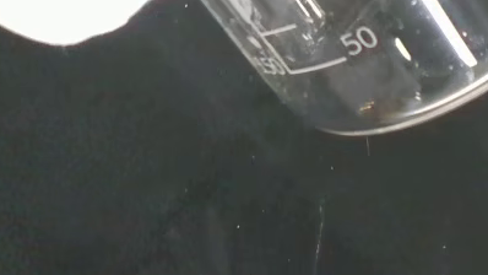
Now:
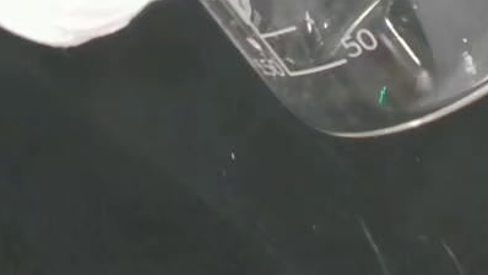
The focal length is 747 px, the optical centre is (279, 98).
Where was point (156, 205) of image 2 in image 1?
[118, 47]
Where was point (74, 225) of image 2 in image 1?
[40, 61]
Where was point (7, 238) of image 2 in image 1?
out of view
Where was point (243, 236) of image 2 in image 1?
[195, 81]
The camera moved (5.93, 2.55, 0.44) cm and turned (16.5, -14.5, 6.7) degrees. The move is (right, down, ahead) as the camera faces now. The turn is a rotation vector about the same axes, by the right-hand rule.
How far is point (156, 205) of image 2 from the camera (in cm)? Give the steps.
Match in image 1: (118, 47)
Lens distortion: small
With the camera's turn undone = (118, 47) rotated by (-16.5, 14.5, -6.7) degrees = (317, 273)
Disparity in x = 317 − 156 = 161 px
Pixels from centre = 317 − 279 = 38 px
Depth = (focal length × move right − pixels from centre × move ahead) / disparity = (747 × 5.93 − 38 × 0.44) / 161 = (4429.71 − 16.72) / 161 = 4412.99 / 161 = 27.4 cm
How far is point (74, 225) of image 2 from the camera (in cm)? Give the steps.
Match in image 1: (40, 61)
Lens distortion: small
With the camera's turn undone = (40, 61) rotated by (-16.5, 14.5, -6.7) degrees = (243, 294)
Disparity in x = 243 − 74 = 169 px
Pixels from centre = 243 − 279 = -36 px
Depth = (focal length × move right − pixels from centre × move ahead) / disparity = (747 × 5.93 − (-36) × 0.44) / 169 = (4429.71 − (-15.84)) / 169 = 4445.55 / 169 = 26.3 cm
